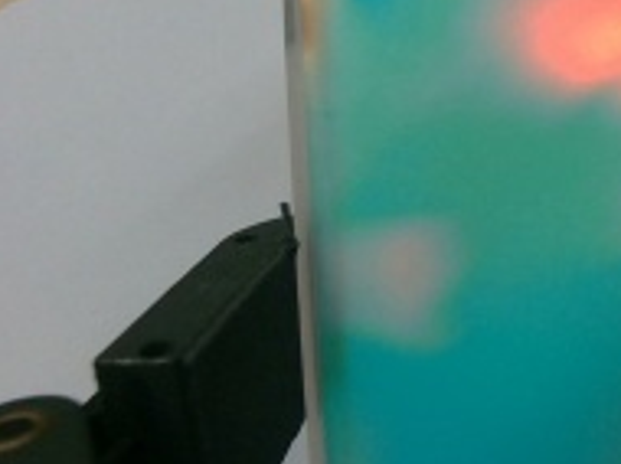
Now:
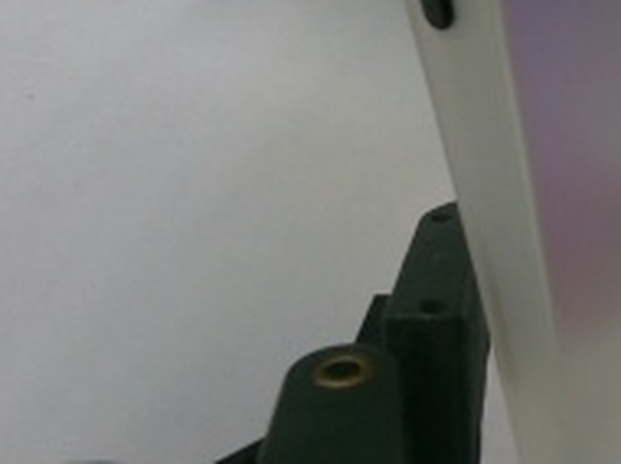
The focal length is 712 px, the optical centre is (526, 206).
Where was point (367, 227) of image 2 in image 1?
hidden
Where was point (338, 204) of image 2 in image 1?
hidden
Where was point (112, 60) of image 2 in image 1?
out of view
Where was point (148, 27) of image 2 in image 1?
out of view
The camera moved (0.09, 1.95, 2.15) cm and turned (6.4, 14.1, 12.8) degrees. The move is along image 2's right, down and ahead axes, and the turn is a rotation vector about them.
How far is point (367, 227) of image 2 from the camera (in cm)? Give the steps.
In image 1: hidden, so can't triangulate
Estimated depth ≈ 21.2 cm
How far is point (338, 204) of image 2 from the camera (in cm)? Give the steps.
In image 1: hidden, so can't triangulate
Estimated depth ≈ 21.8 cm
